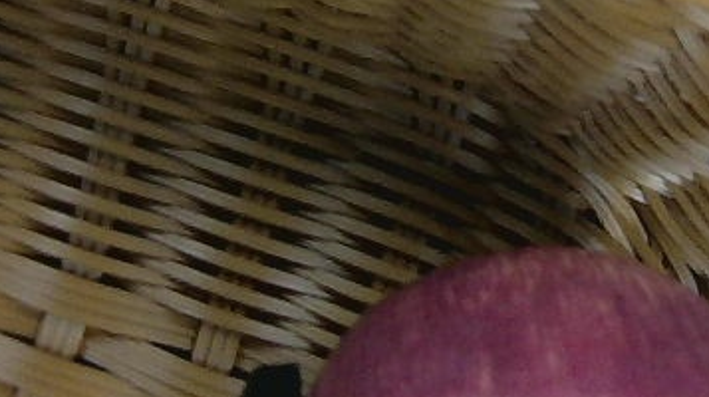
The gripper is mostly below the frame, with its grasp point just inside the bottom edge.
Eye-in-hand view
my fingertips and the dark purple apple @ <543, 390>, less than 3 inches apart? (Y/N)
Y
